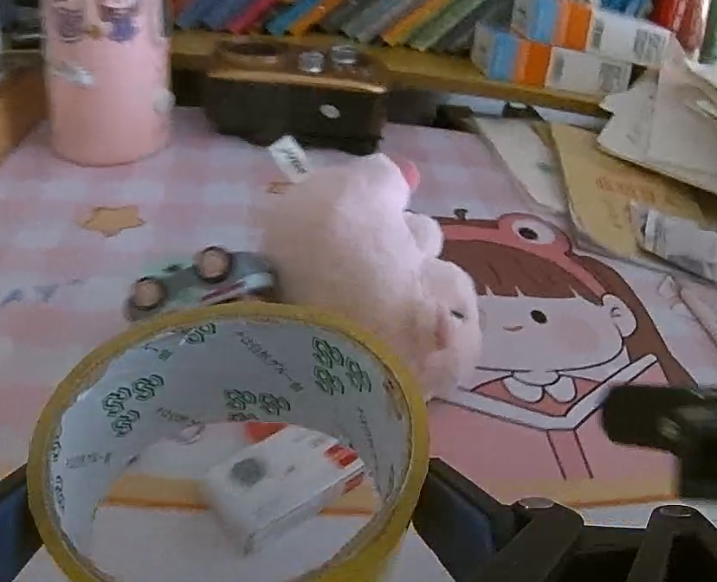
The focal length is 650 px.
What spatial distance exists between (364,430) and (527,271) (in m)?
0.24

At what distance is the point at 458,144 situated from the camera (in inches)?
19.73

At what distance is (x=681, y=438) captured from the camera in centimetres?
12.4

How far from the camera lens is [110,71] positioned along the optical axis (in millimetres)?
365

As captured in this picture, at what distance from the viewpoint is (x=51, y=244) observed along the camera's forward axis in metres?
0.33

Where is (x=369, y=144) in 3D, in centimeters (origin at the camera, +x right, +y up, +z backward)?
(1.0, 10.4, -45.8)

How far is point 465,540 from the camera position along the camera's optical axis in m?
0.11

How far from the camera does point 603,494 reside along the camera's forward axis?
247mm

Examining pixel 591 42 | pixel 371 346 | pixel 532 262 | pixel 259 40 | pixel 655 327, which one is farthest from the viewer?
pixel 591 42

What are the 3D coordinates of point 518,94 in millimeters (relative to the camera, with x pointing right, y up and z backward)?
(142, 168, -532)

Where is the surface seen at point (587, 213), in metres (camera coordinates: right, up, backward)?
(0.159, 0.053, -0.426)

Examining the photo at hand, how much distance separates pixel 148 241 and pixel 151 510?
17.3 centimetres

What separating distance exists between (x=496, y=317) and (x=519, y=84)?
0.953 feet

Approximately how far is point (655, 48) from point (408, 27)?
23.3cm

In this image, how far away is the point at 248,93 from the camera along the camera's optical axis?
1.409ft

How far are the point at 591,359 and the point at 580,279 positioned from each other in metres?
0.07

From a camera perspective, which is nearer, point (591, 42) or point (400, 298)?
point (400, 298)

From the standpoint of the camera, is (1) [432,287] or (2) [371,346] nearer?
(2) [371,346]

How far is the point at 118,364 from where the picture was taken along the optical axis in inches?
5.54

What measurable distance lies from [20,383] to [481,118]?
0.43 m

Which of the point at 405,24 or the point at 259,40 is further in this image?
the point at 405,24

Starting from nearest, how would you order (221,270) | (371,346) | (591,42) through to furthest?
(371,346)
(221,270)
(591,42)

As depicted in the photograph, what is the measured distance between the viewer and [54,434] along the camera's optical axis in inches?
4.74
